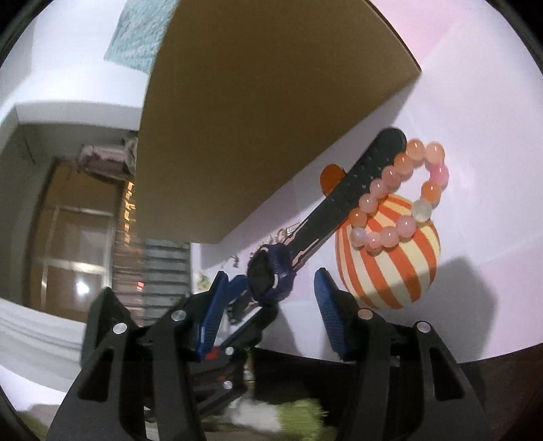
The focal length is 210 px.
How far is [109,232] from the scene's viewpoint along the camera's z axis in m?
2.08

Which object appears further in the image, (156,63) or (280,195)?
(280,195)

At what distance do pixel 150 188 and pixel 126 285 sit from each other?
2670 millimetres

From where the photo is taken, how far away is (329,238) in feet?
0.38

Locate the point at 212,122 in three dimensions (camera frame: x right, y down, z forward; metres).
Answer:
(-0.028, -0.050, 0.092)

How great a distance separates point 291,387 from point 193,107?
0.19 meters

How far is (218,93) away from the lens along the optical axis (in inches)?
3.01

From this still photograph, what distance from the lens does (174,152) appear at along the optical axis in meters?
0.10

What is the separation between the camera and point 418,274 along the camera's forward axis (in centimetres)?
7.1

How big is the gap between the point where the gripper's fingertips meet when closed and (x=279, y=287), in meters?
0.009

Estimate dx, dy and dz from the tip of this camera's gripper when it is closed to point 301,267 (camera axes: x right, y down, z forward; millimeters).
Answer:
(21, -8, 6)

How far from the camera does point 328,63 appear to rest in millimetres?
68

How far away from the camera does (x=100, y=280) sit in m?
1.87

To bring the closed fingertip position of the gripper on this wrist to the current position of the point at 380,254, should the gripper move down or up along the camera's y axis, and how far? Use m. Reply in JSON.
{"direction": "up", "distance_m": 0.022}

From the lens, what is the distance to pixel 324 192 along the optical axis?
12.3 cm

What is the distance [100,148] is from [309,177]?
106.01 inches

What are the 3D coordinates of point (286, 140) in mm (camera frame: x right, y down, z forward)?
(10, -49, 115)

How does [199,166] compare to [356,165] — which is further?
[199,166]

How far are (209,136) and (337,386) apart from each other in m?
0.16

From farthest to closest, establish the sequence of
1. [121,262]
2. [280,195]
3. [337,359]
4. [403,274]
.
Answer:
[121,262] → [280,195] → [337,359] → [403,274]

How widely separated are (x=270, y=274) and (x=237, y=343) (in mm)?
58

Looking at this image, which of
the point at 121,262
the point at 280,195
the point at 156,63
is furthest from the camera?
the point at 121,262

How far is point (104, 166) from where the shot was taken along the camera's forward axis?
5.808 feet

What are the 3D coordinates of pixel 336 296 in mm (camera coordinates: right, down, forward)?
(29, 31, 84)

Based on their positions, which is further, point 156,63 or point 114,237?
point 114,237

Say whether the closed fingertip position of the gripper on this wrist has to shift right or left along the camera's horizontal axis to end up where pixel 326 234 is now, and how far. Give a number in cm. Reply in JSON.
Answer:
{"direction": "right", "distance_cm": 3.2}

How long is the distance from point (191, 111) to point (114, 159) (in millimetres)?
2572
